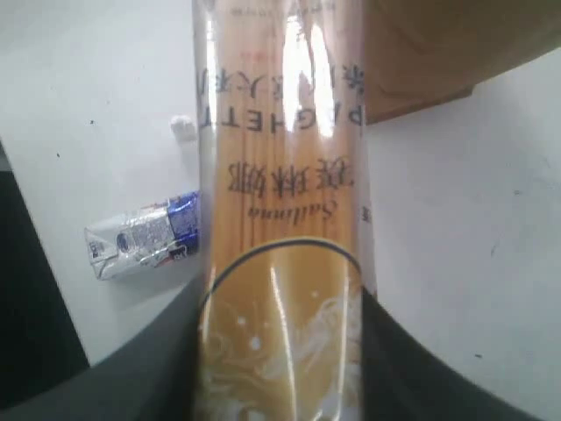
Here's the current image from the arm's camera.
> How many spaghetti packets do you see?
One
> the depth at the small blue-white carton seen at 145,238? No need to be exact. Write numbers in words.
Three hundred fifty-two millimetres
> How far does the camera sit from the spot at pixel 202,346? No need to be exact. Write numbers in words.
Eighty-four millimetres
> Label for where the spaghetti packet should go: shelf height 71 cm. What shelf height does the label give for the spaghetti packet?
The label gives a shelf height of 71 cm.
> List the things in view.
Spaghetti packet, silver and blue item, brown object, small white bit, pale surface
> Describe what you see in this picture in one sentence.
A long clear packet of yellowish-orange spaghetti with dark upside-down lettering is close to the camera above a pale surface, with a small silver and blue item and a brown object behind it.
